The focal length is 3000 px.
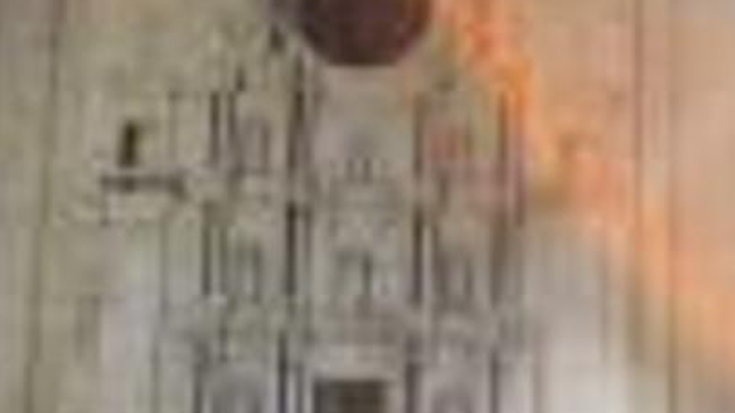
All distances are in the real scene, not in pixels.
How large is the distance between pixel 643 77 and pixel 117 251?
11.4 m

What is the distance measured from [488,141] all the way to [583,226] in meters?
2.64

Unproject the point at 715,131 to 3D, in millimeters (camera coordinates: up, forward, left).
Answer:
(1543, 61953, -7205)

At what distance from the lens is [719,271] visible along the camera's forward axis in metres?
61.0

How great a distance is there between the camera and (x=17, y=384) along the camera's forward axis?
198 feet

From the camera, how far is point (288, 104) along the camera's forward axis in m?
62.1

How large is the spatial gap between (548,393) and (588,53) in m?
7.26

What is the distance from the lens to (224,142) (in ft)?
203

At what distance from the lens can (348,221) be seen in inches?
2410

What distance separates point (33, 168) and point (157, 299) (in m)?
3.95

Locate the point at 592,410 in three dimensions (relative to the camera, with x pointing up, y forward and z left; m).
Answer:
(-4.10, 60.28, -4.52)

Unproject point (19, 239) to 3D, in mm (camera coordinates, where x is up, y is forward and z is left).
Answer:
(-671, 61487, 7139)

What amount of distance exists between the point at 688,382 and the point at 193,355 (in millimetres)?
9984

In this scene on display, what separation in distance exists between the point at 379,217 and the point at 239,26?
16.6 ft

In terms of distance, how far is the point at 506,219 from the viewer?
61.4 meters

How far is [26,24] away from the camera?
63081 millimetres

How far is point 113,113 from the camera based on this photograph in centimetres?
6213

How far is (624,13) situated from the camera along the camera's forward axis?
62.2 metres
